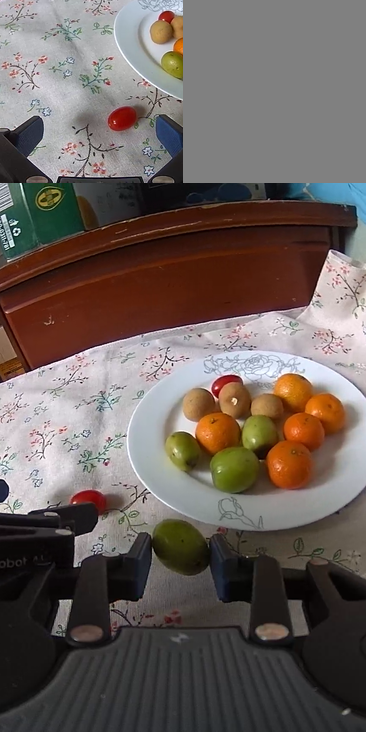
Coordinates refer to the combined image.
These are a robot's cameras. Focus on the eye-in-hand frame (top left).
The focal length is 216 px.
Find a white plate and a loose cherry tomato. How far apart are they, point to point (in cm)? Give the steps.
White plate: at (129, 46), depth ≈ 23.0 cm
Loose cherry tomato: at (121, 118), depth ≈ 17.3 cm
Offset across the image ≈ 6.5 cm
Depth offset = 23.0 − 17.3 = 5.7 cm
Straight-line distance = √(offset across the image² + depth offset²) = √(6.5² + 5.7²) = 8.6 cm
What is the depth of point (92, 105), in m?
0.193
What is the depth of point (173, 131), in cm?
11.0
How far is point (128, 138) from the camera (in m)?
0.176
